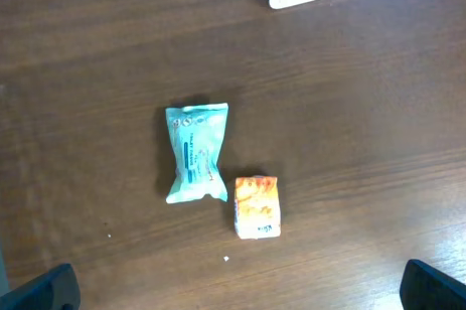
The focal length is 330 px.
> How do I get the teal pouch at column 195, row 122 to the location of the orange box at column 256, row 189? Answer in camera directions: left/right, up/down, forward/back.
7 cm to the right / 8 cm down / 1 cm forward
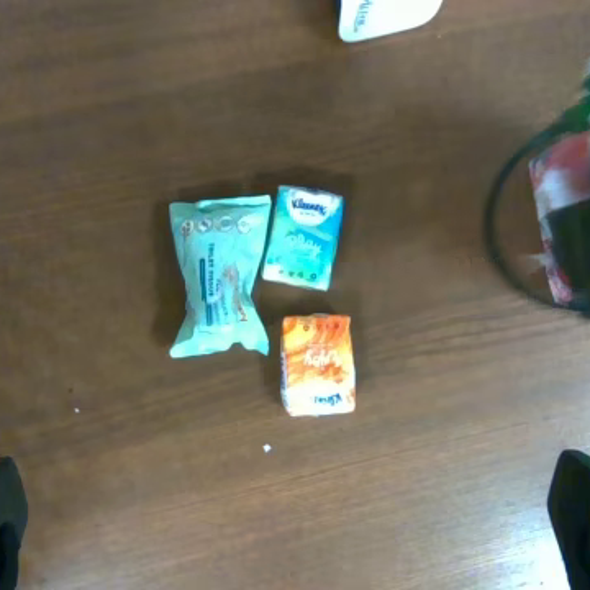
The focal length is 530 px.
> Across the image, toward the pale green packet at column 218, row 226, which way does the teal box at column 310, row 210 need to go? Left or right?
left
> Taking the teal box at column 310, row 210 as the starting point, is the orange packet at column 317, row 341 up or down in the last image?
down
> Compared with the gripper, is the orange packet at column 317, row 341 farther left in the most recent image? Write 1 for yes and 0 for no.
0
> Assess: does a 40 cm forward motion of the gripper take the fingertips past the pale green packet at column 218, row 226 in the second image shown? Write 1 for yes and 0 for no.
1
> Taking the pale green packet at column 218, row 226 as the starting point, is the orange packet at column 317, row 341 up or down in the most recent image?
down
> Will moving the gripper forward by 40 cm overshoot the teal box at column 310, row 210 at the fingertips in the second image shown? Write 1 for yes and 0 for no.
1
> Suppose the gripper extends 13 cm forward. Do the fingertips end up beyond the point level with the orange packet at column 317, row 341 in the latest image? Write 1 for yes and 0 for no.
0
